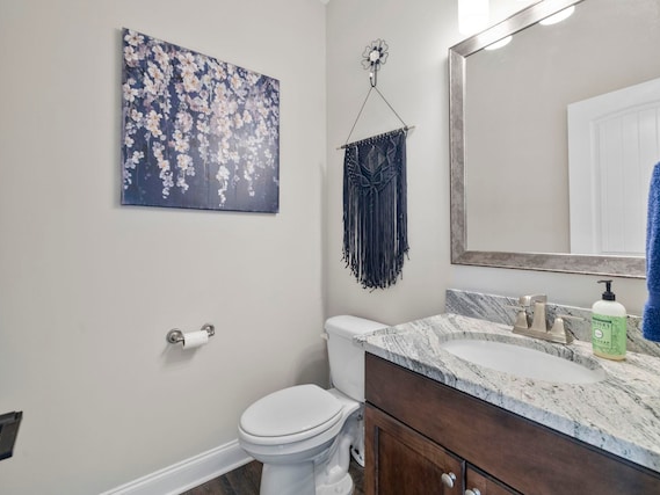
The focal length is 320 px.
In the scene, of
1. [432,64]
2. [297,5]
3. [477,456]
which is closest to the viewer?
[477,456]

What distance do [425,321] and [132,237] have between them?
4.18 feet

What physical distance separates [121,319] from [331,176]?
1332 mm

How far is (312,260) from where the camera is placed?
1962 millimetres

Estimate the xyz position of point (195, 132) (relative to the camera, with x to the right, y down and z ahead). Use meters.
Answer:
(-0.63, -0.54, 1.50)

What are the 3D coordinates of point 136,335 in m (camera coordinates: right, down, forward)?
(-0.85, 0.39, 1.39)

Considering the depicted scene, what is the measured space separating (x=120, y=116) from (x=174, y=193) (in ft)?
1.21

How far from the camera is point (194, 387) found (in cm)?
154

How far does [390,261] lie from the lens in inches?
62.2

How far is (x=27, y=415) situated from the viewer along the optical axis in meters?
1.18

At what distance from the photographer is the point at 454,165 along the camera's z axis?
1324 mm

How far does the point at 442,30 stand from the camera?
1368 millimetres

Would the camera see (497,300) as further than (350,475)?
No

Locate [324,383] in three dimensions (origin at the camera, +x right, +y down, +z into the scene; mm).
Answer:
(-37, 866, 2025)

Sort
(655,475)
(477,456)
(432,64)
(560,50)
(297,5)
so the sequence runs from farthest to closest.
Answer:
(297,5) → (432,64) → (560,50) → (477,456) → (655,475)

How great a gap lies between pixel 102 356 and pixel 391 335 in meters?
1.20

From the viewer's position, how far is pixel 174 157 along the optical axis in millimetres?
1442

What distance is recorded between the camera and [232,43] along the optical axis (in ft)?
5.36

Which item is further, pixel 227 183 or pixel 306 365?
pixel 306 365

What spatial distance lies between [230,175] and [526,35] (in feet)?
4.43

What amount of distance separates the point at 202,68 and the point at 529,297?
168 cm

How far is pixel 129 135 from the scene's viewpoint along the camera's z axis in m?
1.34
